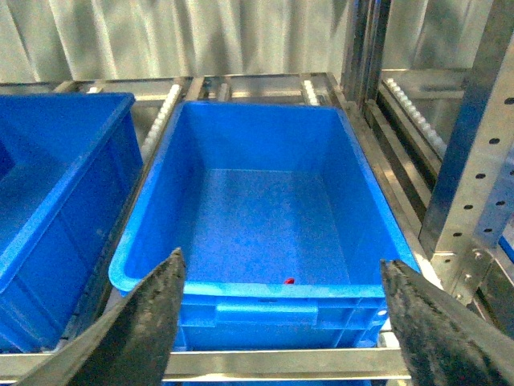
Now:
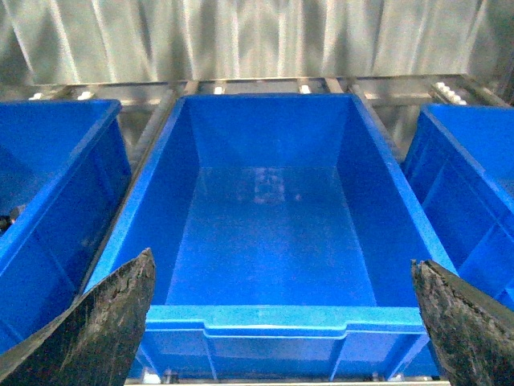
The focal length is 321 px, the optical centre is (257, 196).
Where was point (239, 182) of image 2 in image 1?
[238, 185]
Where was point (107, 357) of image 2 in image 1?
on the gripper
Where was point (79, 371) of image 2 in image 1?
on the gripper
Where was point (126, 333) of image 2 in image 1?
on the gripper
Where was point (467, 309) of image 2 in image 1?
on the gripper
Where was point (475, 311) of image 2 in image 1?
on the gripper
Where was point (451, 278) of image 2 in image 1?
on the gripper
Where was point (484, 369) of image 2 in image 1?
on the gripper
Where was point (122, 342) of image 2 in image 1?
on the gripper
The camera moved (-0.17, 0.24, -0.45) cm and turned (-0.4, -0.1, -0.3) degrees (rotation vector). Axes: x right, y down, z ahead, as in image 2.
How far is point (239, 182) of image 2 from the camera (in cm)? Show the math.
Same point in image 1: (238, 185)
Lens distortion: small
Without the rotation = (238, 185) rotated by (0.4, 0.1, 0.3) degrees = (239, 183)
Shift in y = 183 − 182 = 1 px, too small to triangulate
Estimated depth ≈ 73.2 cm
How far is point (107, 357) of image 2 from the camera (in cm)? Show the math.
Same point in image 1: it moves with the camera, so can't triangulate
Estimated depth ≈ 7.7 cm
